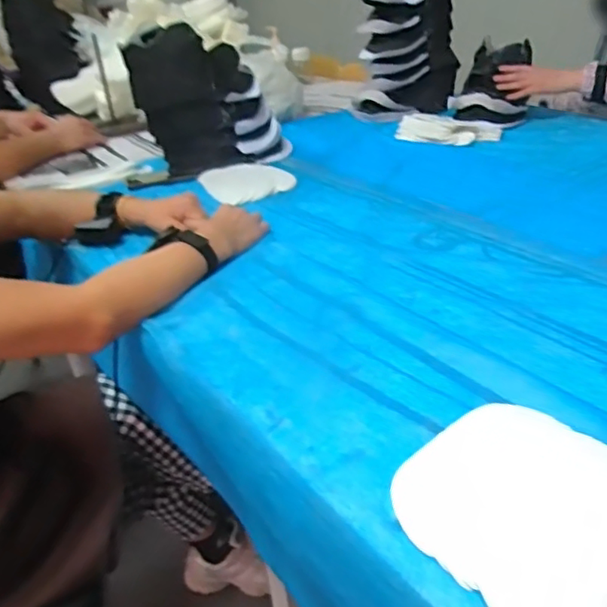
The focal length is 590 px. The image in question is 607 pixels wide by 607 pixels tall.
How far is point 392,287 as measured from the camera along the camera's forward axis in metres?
0.724

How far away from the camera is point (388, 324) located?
650mm

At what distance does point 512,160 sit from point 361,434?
2.631ft

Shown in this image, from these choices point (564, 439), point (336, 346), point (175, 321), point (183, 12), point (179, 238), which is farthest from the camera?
point (183, 12)

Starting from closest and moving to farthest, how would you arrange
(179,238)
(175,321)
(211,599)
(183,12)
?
(175,321) < (179,238) < (211,599) < (183,12)

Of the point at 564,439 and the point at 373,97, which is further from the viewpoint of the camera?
the point at 373,97

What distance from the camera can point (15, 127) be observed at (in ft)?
5.406

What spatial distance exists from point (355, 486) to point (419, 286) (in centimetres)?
33.2

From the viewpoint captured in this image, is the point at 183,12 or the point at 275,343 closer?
the point at 275,343

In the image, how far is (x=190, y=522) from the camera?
1.064 meters

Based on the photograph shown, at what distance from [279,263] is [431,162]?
1.596 ft

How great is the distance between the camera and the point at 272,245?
87.1cm

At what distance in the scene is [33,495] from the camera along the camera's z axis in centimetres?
76.2

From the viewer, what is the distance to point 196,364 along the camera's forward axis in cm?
62.4

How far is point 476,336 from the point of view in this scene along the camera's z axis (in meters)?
0.621

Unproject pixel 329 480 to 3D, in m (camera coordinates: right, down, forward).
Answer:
(0.021, 0.139, 0.459)

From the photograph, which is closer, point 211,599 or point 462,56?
point 211,599

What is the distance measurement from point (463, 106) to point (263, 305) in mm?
891

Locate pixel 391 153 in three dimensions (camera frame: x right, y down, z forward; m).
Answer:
(0.183, -0.314, 1.221)

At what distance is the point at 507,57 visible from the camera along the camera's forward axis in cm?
140.7

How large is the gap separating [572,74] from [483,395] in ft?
3.546

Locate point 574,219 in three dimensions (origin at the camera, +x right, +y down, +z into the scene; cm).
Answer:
(40.1, -12.4, 85.6)

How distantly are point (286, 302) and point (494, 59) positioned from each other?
3.445 feet
